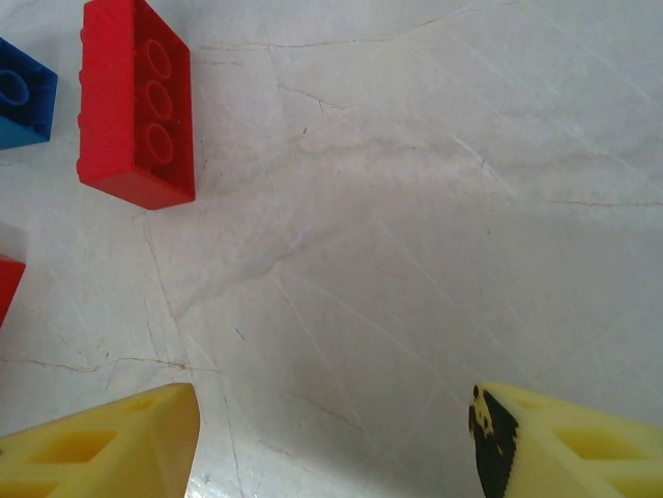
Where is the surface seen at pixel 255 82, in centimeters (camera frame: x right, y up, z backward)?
(-2.6, 6.1, -14.7)

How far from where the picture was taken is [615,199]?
10.8 cm

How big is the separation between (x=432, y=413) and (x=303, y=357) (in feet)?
0.132

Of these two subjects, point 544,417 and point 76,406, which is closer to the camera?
point 544,417

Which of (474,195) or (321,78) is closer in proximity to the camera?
(474,195)

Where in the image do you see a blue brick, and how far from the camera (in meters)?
(21, 93), 0.161 meters

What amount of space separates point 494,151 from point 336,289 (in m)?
0.062

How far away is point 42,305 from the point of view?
6.13 inches

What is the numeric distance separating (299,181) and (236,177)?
2.4 centimetres

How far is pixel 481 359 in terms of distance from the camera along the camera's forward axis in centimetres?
11.0

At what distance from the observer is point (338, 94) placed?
0.137 metres

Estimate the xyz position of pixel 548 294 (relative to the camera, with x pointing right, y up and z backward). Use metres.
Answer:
(0.060, -0.012, -0.109)

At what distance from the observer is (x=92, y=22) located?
13.0 cm

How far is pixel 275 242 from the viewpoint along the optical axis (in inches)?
5.26

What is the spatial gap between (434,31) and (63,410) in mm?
183

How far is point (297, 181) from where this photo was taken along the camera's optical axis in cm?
13.5

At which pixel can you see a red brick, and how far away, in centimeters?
[136, 102], 12.7 centimeters

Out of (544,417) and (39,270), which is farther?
(39,270)

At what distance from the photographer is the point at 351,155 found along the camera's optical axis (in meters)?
0.132
